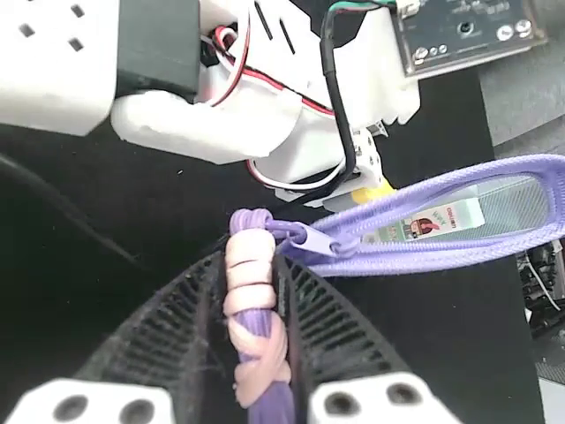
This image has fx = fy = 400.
the point at (559,126)/the point at (444,162) farther from lens: the point at (559,126)
the point at (108,318) distance to camera: 292 mm
range to the point at (68,273): 284 mm
direct distance the point at (559,126)–the point at (371,299): 436 mm
the point at (371,299) observed depth: 388 mm
